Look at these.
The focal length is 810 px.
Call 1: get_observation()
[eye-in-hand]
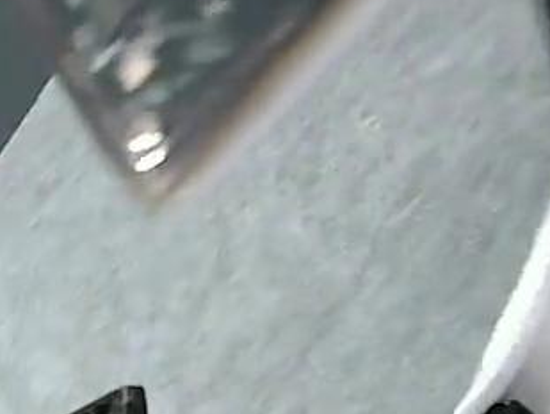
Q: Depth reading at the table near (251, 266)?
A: 40.8 centimeters
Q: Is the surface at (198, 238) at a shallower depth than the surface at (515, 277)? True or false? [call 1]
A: false
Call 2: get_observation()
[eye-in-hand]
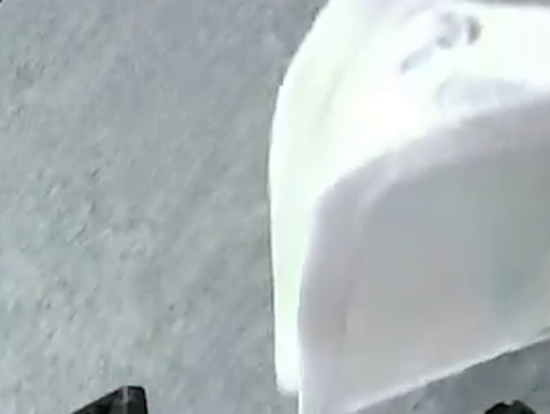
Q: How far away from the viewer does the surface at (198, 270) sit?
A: 37.9 centimeters
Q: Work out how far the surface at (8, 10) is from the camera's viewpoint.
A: 50.0 centimeters
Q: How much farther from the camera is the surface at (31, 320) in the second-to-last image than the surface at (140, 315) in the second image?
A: 8.6 centimeters
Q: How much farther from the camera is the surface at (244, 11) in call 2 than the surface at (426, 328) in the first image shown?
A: 6.4 centimeters
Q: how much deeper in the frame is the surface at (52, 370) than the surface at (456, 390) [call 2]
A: 8.6 centimeters
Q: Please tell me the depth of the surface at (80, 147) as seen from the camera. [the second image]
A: 43.8 centimeters
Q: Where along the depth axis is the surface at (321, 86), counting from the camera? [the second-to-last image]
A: 43.0 centimeters
